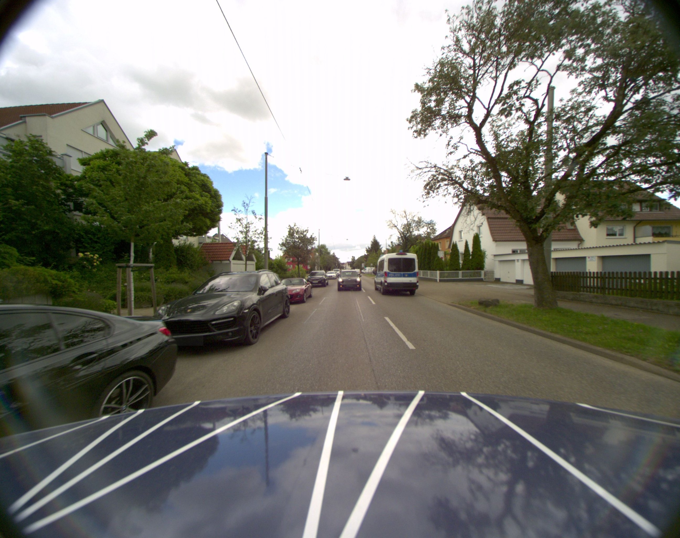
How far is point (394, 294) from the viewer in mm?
13484

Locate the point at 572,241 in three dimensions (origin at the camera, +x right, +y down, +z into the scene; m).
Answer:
(24.55, -3.26, 25.42)

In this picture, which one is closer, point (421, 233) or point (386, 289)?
point (386, 289)

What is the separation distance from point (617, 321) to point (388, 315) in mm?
6322

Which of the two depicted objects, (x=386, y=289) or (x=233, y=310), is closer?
(x=233, y=310)

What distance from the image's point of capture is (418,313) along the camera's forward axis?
9053 millimetres

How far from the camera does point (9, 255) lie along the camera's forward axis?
266 inches

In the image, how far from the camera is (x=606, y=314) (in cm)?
753

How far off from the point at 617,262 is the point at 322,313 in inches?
663

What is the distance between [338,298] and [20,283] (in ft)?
36.5

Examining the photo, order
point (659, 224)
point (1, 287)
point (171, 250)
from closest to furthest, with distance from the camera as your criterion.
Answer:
point (1, 287) → point (171, 250) → point (659, 224)

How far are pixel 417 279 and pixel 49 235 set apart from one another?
1659 cm

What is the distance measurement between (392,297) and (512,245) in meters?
19.3

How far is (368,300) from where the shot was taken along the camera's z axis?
1251 centimetres

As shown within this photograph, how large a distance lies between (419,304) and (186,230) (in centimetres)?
978

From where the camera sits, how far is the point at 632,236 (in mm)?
24697

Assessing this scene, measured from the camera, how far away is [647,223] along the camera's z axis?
25.1 m

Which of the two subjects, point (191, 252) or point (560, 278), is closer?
point (560, 278)

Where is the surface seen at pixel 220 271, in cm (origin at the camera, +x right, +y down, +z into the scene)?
(-888, -2, 1752)

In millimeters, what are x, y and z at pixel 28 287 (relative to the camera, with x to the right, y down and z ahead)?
(-8040, 412, 6143)

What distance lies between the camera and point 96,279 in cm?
1064

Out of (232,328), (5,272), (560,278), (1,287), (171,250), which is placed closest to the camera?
(232,328)

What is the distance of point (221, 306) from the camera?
5.04m
